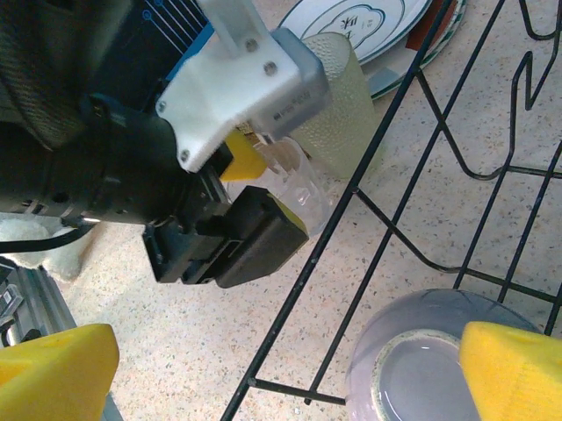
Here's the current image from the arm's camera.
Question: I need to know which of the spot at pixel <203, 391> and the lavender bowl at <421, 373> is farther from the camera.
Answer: The spot at pixel <203, 391>.

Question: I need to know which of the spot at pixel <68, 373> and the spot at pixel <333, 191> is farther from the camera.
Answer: The spot at pixel <333, 191>.

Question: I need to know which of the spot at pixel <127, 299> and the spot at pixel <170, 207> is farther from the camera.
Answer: The spot at pixel <127, 299>.

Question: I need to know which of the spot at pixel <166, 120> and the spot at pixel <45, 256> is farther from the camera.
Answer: The spot at pixel <45, 256>.

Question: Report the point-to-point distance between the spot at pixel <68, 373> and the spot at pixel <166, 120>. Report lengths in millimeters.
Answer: About 125 mm.

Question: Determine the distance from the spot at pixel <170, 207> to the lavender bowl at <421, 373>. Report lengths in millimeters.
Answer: About 139 mm.

